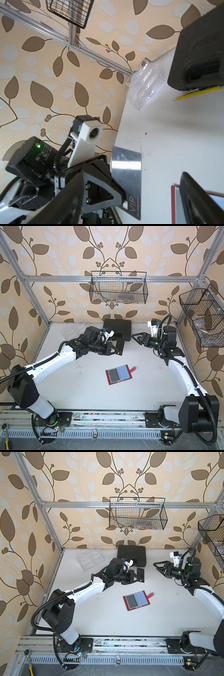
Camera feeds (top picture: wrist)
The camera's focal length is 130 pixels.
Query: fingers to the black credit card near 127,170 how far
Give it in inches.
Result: Around 4.0 inches.
